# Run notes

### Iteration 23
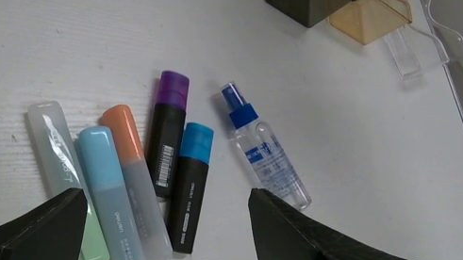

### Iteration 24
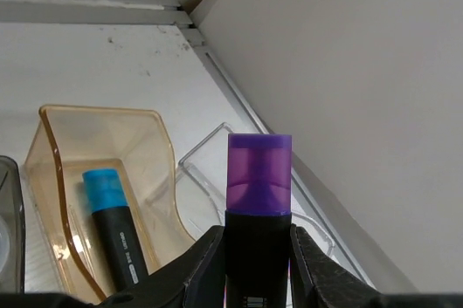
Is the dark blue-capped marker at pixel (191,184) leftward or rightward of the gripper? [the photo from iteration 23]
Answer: Right
